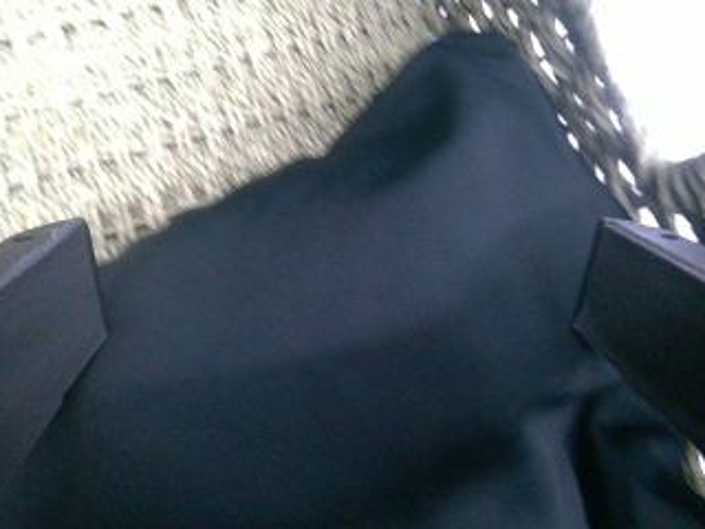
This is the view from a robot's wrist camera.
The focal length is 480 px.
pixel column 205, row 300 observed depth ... 14 centimetres.
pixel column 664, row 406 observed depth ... 8 centimetres.
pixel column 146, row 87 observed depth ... 16 centimetres.
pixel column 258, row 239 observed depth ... 15 centimetres.
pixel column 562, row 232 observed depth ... 19 centimetres.
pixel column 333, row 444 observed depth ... 14 centimetres.
